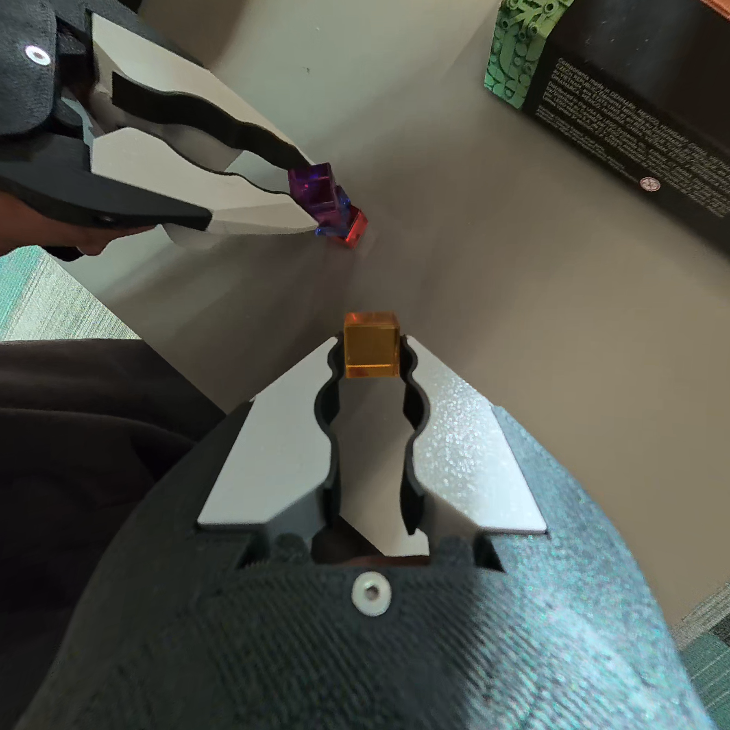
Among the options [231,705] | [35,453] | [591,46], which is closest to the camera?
[231,705]

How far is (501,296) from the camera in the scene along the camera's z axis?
23.5cm

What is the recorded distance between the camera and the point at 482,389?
24.3cm

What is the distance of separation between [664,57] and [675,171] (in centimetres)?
5.4

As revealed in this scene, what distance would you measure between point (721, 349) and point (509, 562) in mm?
258

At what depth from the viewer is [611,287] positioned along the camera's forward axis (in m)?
0.218

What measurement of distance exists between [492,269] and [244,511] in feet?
0.746

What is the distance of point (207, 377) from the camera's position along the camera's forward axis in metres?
0.295

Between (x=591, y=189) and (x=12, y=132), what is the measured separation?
0.944 ft

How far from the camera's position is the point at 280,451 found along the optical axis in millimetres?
79

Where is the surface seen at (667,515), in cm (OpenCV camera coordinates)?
(20.8, 10.3, 22.0)

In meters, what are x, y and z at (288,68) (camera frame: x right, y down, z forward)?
(-0.059, -0.231, 0.258)

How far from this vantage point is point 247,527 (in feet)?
0.208

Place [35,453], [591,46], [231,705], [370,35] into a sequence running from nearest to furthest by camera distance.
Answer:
1. [231,705]
2. [591,46]
3. [35,453]
4. [370,35]

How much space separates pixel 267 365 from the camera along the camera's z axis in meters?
0.281

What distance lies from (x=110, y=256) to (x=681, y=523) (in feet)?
1.655

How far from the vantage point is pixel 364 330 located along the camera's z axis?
13.9cm

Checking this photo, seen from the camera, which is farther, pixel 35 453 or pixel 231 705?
pixel 35 453

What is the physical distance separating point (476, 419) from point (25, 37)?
18.9 centimetres

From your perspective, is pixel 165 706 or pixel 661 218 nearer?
pixel 165 706

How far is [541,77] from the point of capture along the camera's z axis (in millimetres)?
187

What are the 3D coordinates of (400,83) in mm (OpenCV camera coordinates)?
(26, -206, 240)
